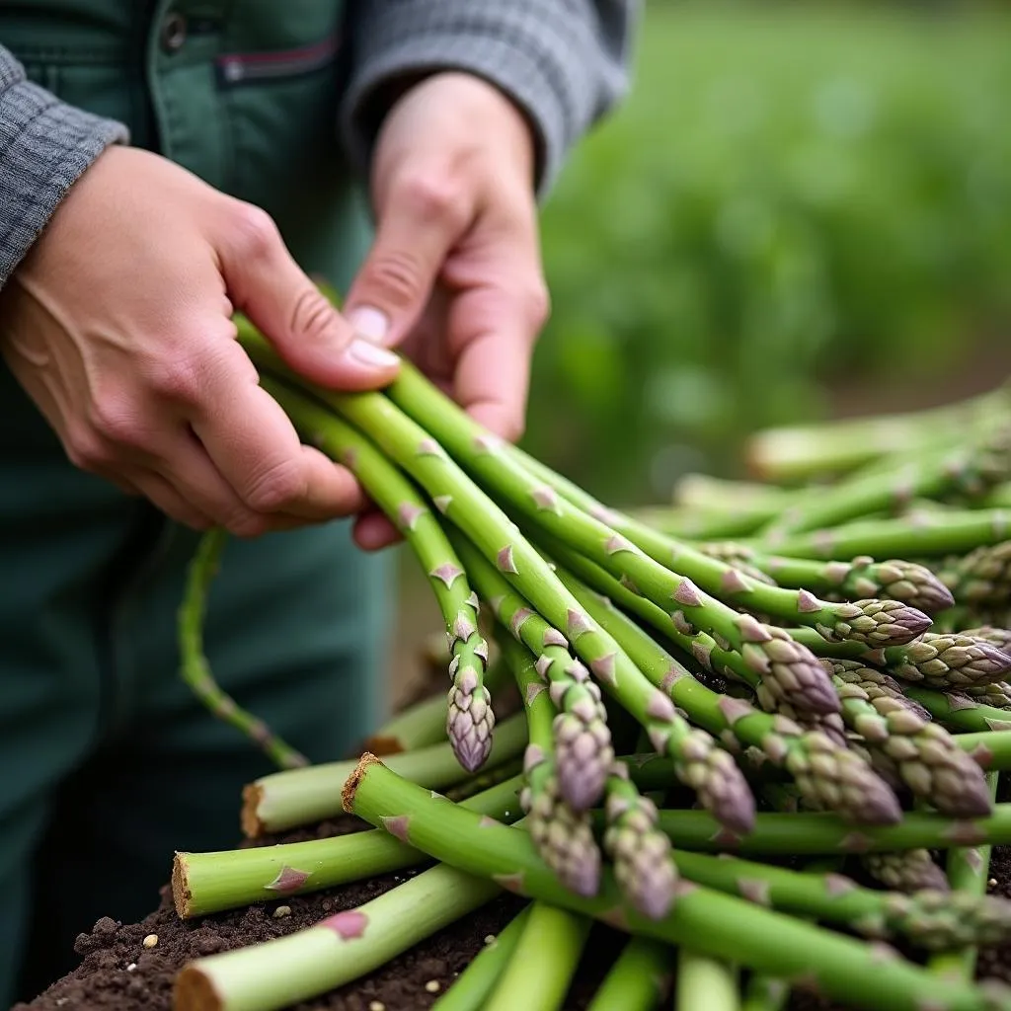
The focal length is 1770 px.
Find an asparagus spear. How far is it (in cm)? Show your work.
Position in the image: (517, 565)
Edges: (247, 323), (748, 812)
Apparent size = sqrt((748 - 247)**2 + (812 - 323)**2) = 700 px
Real size ~ 19.0 cm
Depth = focal length * real size / apparent size = 1770 * 19.0 / 700 = 48.0 cm
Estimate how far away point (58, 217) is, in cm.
48.9
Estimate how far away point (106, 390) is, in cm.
49.4
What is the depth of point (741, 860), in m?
0.433
